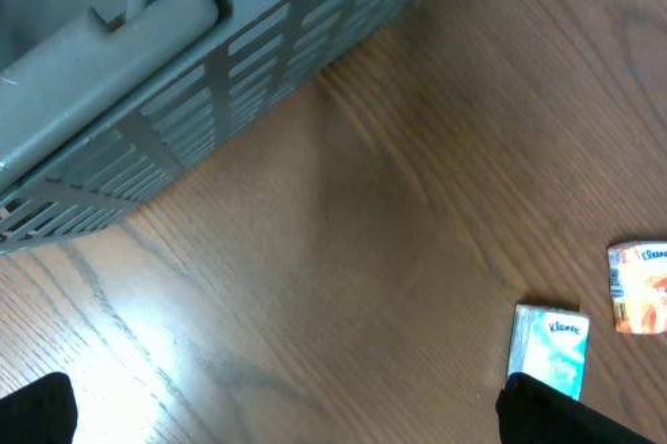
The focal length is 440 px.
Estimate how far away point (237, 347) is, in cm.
35.1
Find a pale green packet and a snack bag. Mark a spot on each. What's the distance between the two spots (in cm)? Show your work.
Pale green packet: at (548, 330), depth ~ 34.4 cm
Snack bag: at (648, 263), depth ~ 35.4 cm
Offset in the image plane ~ 10.3 cm
Depth offset = 35.4 - 34.4 = 1.0 cm
Distance = sqrt(offset in the image plane**2 + depth offset**2) = sqrt(10.3**2 + 1.0**2) = 10.3 cm
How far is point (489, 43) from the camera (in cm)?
37.5
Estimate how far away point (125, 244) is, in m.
0.344
